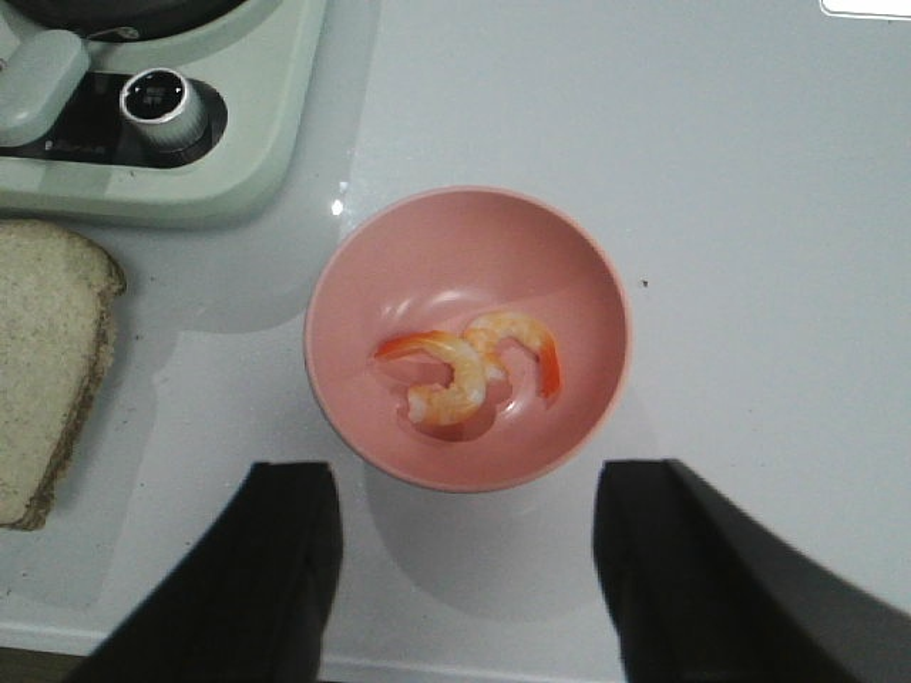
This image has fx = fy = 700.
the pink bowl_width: 135 mm
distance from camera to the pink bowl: 341 mm
